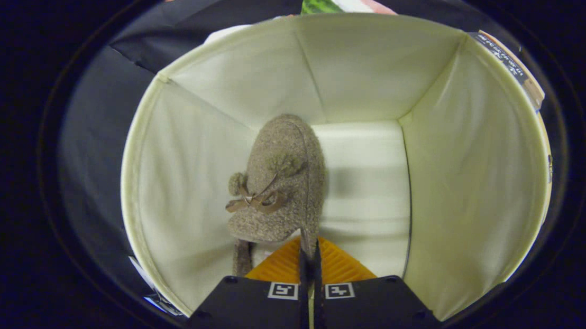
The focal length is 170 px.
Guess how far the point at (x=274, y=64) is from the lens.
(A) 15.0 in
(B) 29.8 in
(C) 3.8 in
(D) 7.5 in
C
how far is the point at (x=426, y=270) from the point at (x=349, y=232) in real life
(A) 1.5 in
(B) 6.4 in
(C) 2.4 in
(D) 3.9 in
D
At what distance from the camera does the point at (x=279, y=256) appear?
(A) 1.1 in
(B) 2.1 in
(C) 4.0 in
C
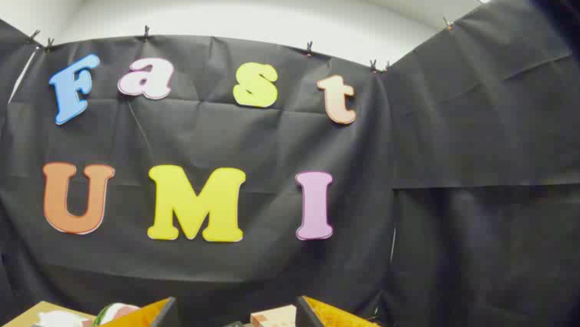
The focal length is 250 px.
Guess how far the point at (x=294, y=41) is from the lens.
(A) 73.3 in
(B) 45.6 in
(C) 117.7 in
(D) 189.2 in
B
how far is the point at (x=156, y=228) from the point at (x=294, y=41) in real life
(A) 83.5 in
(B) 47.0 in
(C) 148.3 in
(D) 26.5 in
B
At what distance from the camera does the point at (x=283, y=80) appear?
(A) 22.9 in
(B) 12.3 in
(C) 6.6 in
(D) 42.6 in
D
